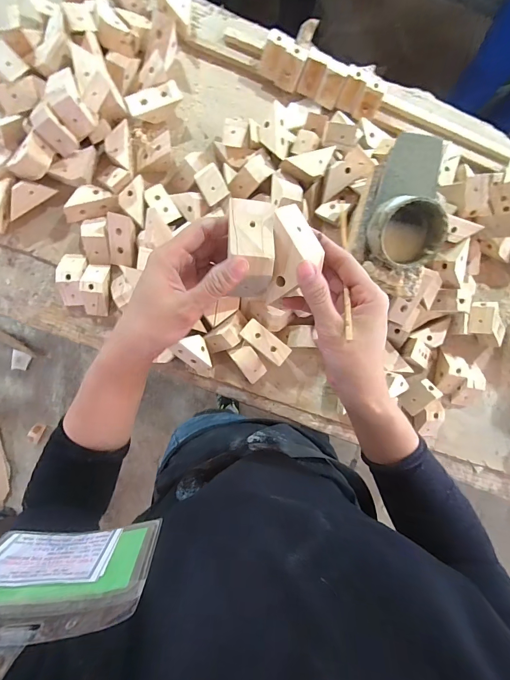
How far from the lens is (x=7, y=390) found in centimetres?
131.5

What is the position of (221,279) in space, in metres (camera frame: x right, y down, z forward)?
(-0.026, -0.046, 0.260)

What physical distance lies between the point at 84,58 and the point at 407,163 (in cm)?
48.0

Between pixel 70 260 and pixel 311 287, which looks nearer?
pixel 311 287

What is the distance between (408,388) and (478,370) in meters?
0.146

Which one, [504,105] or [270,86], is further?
[504,105]

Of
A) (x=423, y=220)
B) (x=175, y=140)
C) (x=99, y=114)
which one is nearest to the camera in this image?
(x=423, y=220)

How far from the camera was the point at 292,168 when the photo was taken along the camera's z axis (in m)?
0.525

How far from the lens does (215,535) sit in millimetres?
219

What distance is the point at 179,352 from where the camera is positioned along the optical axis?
538 millimetres

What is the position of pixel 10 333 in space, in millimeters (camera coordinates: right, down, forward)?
(-975, -25, 1335)

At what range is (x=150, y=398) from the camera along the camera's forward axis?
52.37 inches

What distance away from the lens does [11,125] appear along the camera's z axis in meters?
0.495

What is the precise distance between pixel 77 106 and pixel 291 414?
579 mm

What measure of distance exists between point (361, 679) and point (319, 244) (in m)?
0.281

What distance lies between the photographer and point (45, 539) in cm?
22.0

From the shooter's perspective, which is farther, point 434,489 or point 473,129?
point 473,129

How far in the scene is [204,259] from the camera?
0.314 meters

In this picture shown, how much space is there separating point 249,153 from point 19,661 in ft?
2.055

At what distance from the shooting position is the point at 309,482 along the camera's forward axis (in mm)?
325

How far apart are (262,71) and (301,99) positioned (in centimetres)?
8.4

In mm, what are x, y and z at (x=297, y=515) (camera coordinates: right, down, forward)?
(31, 127, 244)

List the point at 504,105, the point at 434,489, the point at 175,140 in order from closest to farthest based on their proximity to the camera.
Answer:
the point at 434,489, the point at 175,140, the point at 504,105
